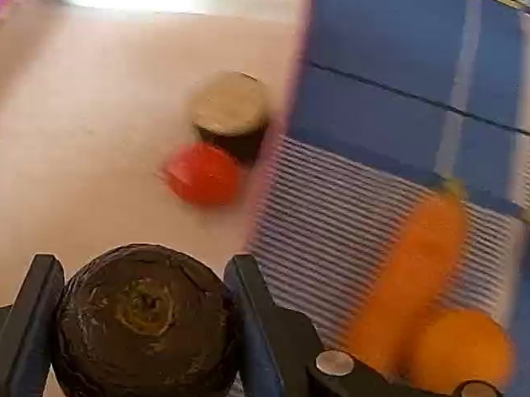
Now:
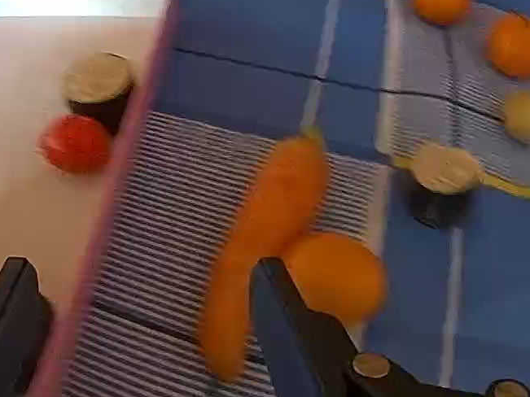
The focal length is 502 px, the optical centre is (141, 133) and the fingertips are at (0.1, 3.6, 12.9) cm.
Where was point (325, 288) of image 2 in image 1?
[454, 359]
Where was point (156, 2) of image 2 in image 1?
[287, 9]
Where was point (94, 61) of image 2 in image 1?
[225, 82]
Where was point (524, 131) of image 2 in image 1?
out of view
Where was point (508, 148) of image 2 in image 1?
out of view
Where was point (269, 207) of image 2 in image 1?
[412, 272]
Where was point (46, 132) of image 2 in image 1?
[170, 157]
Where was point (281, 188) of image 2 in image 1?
[424, 252]
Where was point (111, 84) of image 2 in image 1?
[245, 112]
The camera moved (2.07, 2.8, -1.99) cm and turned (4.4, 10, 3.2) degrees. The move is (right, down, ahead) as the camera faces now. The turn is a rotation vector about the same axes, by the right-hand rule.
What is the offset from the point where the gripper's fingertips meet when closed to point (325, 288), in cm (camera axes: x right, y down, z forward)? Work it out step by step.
Match in image 1: (454, 359)
Lens distortion: too large to triangulate
Depth ≈ 14.9 cm
Right of the camera ≈ 5.9 cm
Down from the camera ≈ 5.0 cm
Offset = (right, down, depth) - fingertips = (5.9, 5.0, 14.9) - (0.1, 3.6, 12.9) = (5.8, 1.4, 2.0) cm
Between the fingers? no
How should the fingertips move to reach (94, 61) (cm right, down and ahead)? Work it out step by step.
Match in image 1: (225, 82)
Lens distortion: small
Without the rotation = (225, 82) rotated by (-4.4, -10, -3.2) degrees = (135, 119)
Shift in y = 119 - 61 = 58 px
Pixels from centre = 119 - 133 = -14 px
Depth = (focal length * move down - pixels from centre * move ahead) / shift = (502 * 2.8 - (-14) * (-1.99)) / 58 = (1405.6 - 27.86) / 58 = 1377.74 / 58 = 23.8 cm
Right of the camera = (x - centre x) * depth / focal length = (94 - 141) * 23.8 / 502 = -2.2 cm
Down from the camera = (y - centre y) * depth / focal length = (61 - 133) * 23.8 / 502 = -3.4 cm
Offset = (right, down, depth) - fingertips = (-2.2, -3.4, 23.8) - (0.1, 3.6, 12.9) = (-2.3, -7.0, 10.9) cm
Between the fingers? no
